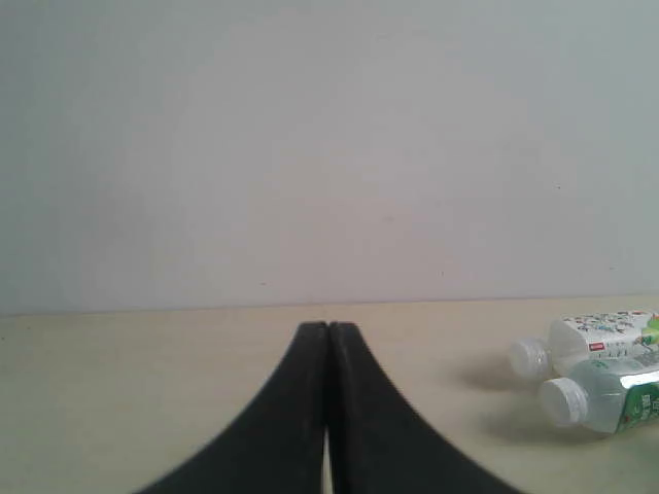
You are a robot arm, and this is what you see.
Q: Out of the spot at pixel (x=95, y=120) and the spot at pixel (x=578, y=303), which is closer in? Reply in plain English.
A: Between the spot at pixel (x=95, y=120) and the spot at pixel (x=578, y=303), the one closer to the camera is the spot at pixel (x=95, y=120).
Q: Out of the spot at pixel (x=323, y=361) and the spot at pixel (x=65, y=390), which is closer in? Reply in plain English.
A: Between the spot at pixel (x=323, y=361) and the spot at pixel (x=65, y=390), the one closer to the camera is the spot at pixel (x=323, y=361).
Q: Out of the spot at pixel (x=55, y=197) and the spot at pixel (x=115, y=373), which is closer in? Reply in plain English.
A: Between the spot at pixel (x=55, y=197) and the spot at pixel (x=115, y=373), the one closer to the camera is the spot at pixel (x=115, y=373).
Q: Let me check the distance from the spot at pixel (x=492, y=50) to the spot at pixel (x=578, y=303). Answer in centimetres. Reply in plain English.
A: Taking depth into account, the spot at pixel (x=492, y=50) and the spot at pixel (x=578, y=303) are 36.9 centimeters apart.
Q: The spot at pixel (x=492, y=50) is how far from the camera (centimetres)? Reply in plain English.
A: The spot at pixel (x=492, y=50) sits 62.3 centimeters from the camera.
